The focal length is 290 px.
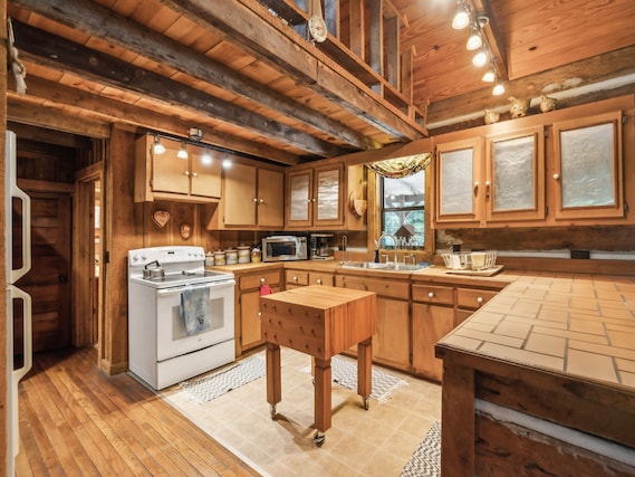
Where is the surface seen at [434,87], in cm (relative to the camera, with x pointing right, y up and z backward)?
(125, 160, -310)

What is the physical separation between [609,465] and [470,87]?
3.22m

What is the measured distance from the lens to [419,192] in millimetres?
3467

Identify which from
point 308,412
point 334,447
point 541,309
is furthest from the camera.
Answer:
point 308,412

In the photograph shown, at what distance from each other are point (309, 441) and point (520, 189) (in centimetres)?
253

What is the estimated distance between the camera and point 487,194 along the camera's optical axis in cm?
257

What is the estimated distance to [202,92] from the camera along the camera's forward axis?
2.37 m

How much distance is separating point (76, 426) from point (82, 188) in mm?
2658

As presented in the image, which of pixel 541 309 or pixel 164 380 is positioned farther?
pixel 164 380

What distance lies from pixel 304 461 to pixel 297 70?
7.68ft

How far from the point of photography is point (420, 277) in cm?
267

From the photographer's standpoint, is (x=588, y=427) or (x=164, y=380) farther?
(x=164, y=380)

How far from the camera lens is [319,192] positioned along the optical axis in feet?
12.5

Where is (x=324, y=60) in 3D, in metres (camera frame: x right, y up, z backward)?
(0.05, 1.16, -1.91)

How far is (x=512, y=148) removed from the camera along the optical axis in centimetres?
245

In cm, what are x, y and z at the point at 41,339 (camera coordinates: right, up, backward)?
(-315, -115, -340)

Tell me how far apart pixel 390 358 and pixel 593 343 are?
7.04ft

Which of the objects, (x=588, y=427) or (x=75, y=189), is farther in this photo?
(x=75, y=189)

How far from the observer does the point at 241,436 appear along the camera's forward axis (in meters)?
2.01

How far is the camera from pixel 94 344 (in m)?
3.65

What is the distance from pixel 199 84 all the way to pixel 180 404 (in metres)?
2.52

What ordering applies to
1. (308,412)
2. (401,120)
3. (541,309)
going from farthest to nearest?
(401,120) > (308,412) > (541,309)

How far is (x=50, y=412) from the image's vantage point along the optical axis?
7.45ft
